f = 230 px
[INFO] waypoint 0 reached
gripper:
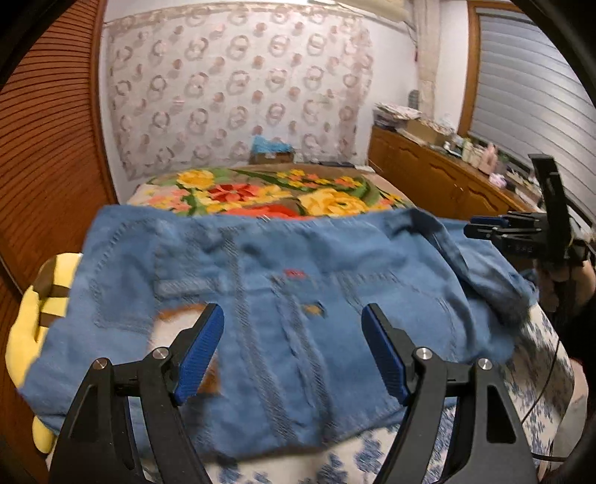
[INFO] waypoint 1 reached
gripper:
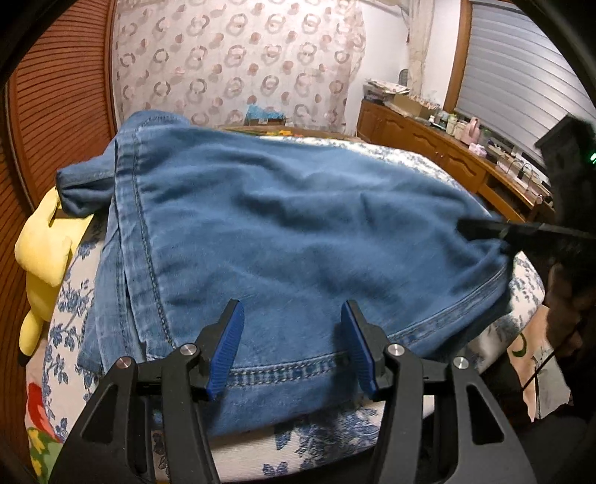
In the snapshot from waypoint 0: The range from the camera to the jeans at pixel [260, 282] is 19.2 centimeters.
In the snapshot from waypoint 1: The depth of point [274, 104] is 177.2 centimeters.
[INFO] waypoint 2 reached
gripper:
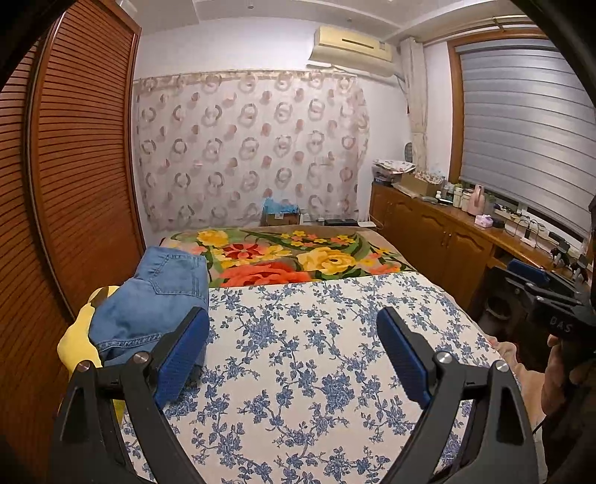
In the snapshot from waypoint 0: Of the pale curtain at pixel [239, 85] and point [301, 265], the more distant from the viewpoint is the pale curtain at pixel [239, 85].
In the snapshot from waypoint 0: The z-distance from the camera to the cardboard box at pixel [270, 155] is 167.1 centimeters.
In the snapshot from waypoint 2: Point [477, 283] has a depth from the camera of 110.9 centimeters.
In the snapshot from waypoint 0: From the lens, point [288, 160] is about 168.5 centimeters away.
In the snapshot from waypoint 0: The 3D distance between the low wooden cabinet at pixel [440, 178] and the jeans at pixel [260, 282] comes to 162.9 centimeters.
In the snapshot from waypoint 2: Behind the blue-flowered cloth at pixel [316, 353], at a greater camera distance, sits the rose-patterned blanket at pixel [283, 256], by 83.6 centimeters.
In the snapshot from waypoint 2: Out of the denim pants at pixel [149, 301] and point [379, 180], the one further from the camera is point [379, 180].
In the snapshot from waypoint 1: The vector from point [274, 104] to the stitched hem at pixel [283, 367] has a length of 216.0 centimeters.
